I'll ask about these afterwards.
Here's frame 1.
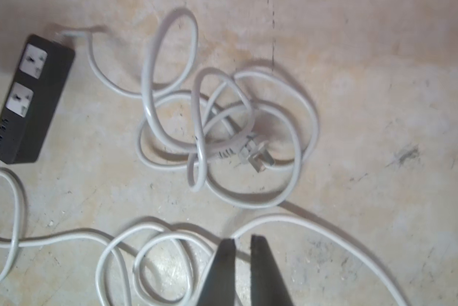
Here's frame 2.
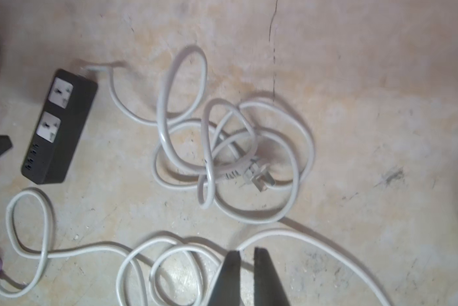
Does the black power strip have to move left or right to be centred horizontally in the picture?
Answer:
right
